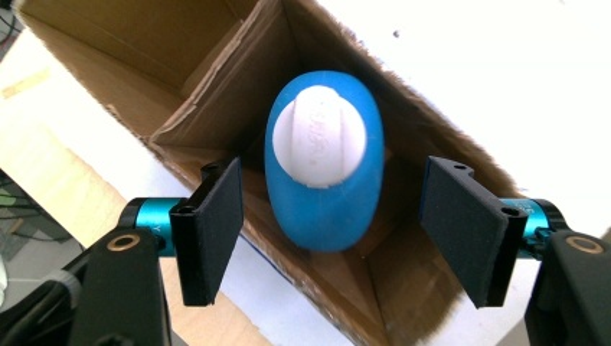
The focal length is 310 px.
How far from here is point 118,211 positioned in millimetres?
324

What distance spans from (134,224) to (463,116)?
0.30 meters

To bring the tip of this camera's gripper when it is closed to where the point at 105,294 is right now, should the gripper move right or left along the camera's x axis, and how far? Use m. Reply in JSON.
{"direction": "left", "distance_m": 0.045}

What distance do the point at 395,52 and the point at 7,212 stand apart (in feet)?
4.15

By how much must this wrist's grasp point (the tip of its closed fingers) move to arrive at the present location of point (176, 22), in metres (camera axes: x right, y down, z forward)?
(-0.114, -0.130, 0.139)

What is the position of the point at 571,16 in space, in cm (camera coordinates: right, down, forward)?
(24.5, -14.5, 28.7)

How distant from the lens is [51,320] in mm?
61

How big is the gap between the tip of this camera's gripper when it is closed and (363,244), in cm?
19.8

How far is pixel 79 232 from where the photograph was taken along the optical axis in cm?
32.8

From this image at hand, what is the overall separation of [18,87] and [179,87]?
0.20 meters

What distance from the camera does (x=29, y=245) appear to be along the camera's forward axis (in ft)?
3.23

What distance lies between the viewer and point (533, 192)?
288 millimetres

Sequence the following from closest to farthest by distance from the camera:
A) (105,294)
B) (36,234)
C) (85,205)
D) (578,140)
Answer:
1. (105,294)
2. (578,140)
3. (85,205)
4. (36,234)

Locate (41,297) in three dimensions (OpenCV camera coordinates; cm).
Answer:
(-5.3, 2.5, 6.2)

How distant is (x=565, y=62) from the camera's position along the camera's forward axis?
287 mm

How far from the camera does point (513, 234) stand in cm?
7.1

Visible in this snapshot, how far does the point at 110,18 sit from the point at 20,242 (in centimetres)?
114.3

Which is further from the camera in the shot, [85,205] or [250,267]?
[85,205]

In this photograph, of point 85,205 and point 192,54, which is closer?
point 192,54

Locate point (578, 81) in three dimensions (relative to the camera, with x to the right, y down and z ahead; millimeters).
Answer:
(251, -84, 286)

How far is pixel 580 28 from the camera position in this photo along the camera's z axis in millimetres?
286

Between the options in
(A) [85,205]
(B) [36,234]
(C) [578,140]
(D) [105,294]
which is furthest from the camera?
(B) [36,234]

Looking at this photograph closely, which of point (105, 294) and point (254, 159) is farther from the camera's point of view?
point (254, 159)

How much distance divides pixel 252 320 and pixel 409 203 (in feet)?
0.62

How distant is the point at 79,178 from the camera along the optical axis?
0.33 meters

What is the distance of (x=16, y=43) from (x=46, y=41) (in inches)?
10.18

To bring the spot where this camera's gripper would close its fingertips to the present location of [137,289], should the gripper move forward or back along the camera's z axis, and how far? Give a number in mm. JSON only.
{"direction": "back", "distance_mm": 57}
